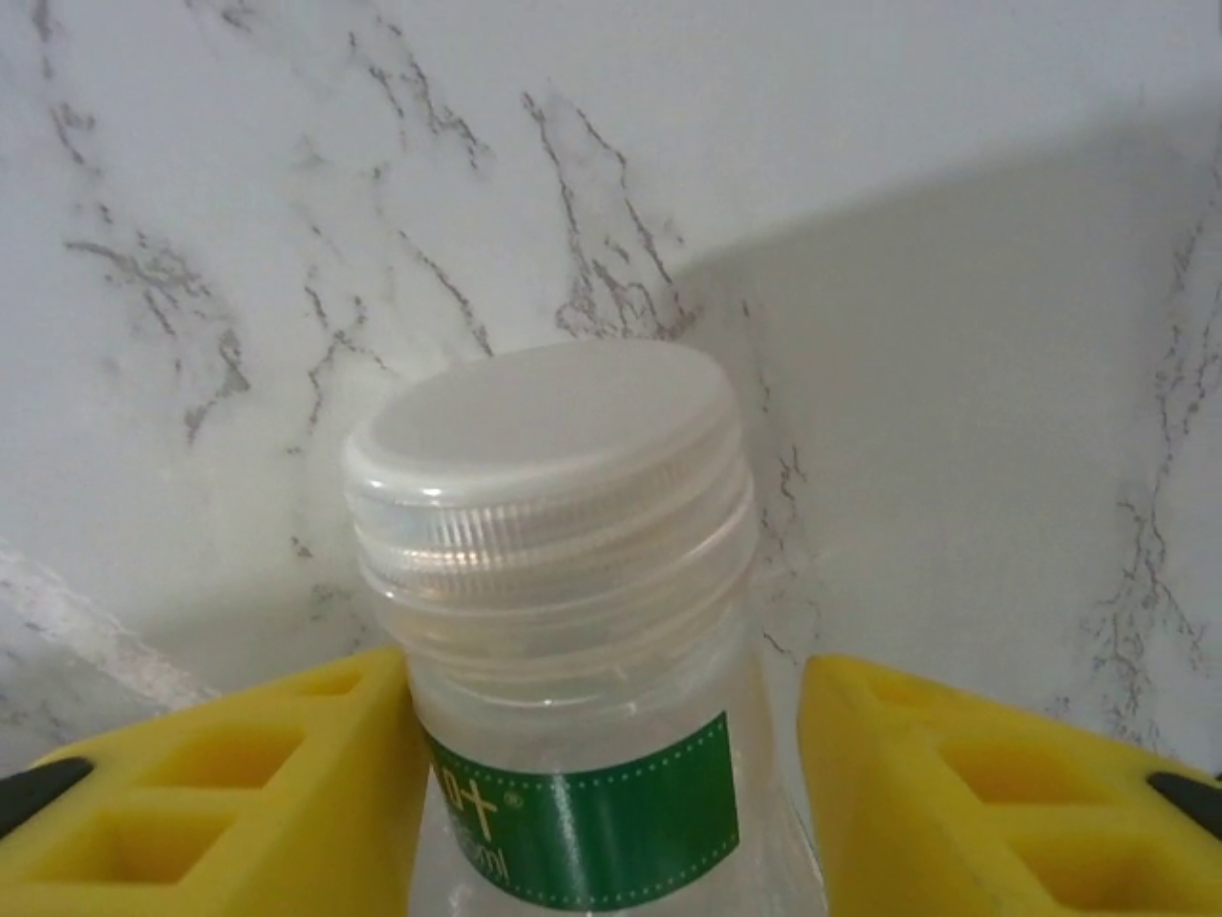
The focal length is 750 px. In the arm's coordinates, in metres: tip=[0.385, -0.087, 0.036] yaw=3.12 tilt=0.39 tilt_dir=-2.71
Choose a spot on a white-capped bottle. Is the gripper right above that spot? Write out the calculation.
White-capped bottle: at (550, 574)
Spot straight below the gripper: (616, 688)
Gap right in the picture ≈ -0.012 m
Gap up in the picture ≈ 0.024 m
Picture right, in the arm's axes = (cos(yaw), sin(yaw)) = (cos(3.12), sin(3.12)) = (-1.000, 0.022)
Picture up, in the arm's axes = (-sin(yaw), cos(yaw)) = (-0.022, -1.000)
Move = gap right × picture right + gap up × picture up = -0.012 × (-1.000, 0.022) + 0.024 × (-0.022, -1.000) = (0.011, -0.024) m
Target = tip + move = (0.385, -0.087) + (0.011, -0.024) = (0.396, -0.111) m
Length of the move = √(0.011² + (-0.024)²) = 0.026 m
Lined up (within 0.02 m)? 0.026 ≥ 0.02, so no
